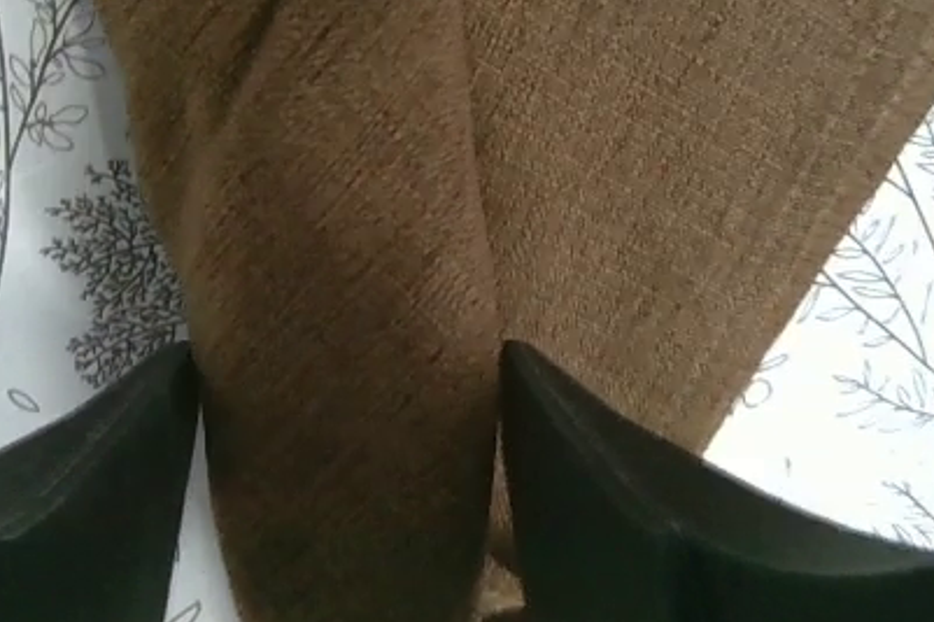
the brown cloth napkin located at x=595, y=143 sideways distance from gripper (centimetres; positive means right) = +4.1
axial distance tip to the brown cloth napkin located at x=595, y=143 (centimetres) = 3.0
